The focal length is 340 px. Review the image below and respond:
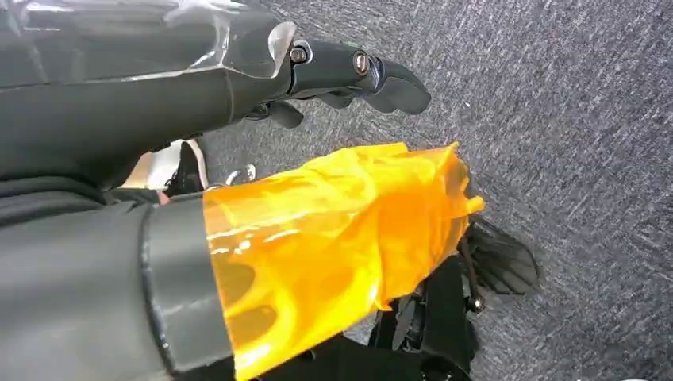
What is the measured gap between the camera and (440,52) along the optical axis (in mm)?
351

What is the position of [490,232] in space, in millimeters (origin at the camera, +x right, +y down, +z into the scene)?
(149, 40, 340)

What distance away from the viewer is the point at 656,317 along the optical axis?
270mm

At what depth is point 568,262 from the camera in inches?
11.96

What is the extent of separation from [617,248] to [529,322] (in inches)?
4.10

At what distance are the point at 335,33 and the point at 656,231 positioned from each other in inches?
15.03

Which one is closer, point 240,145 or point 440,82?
point 440,82

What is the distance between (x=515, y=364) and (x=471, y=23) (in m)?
0.343

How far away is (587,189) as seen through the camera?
0.953 feet

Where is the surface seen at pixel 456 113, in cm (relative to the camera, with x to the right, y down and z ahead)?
(11.9, -8.1, 35.2)

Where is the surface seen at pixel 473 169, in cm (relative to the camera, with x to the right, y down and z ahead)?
(13.5, -2.3, 34.9)

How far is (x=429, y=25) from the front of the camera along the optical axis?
0.351m

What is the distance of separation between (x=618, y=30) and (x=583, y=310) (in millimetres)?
236

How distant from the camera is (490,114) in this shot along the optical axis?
0.332m

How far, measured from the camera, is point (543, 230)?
12.41 inches

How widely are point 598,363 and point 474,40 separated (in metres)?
0.316

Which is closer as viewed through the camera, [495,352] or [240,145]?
[495,352]

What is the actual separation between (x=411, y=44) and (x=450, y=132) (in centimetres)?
10.6

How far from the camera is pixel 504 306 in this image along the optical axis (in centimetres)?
34.0

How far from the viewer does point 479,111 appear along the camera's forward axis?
33.8cm
